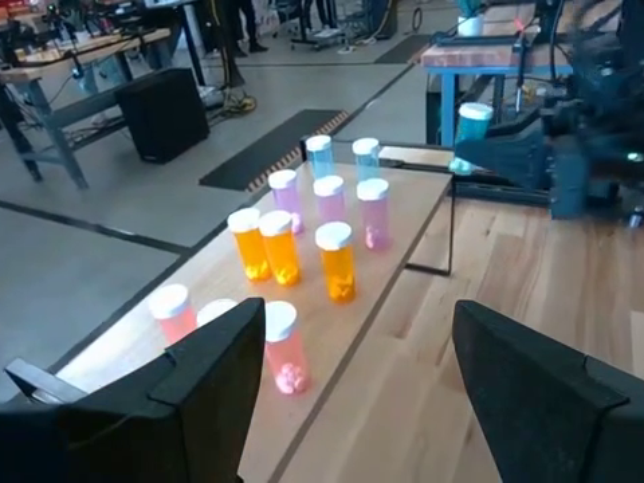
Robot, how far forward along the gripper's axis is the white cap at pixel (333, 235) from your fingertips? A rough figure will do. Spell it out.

two hundred two millimetres

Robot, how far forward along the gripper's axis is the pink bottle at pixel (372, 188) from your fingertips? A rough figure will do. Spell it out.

two hundred sixty-five millimetres

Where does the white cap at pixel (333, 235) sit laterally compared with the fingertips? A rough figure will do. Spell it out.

left eight millimetres

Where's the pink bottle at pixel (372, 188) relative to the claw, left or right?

right

